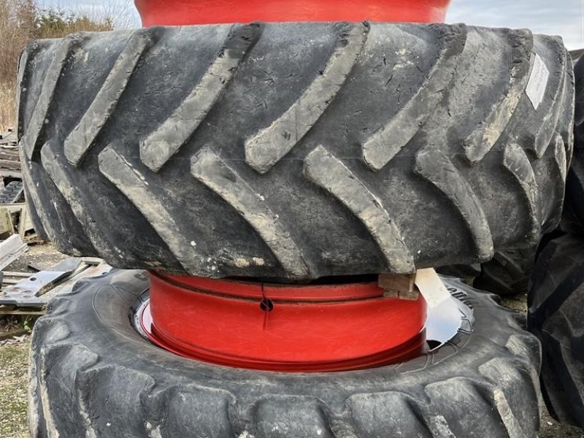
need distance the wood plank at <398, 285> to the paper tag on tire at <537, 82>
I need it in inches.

27.4in.

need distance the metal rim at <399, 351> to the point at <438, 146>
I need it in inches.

35.5in.

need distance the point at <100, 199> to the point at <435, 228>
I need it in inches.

34.1in.

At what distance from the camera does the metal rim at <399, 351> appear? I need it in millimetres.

2699mm.

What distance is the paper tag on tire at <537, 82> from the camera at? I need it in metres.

2.187m.

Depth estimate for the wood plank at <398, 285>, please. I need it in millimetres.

2442mm.

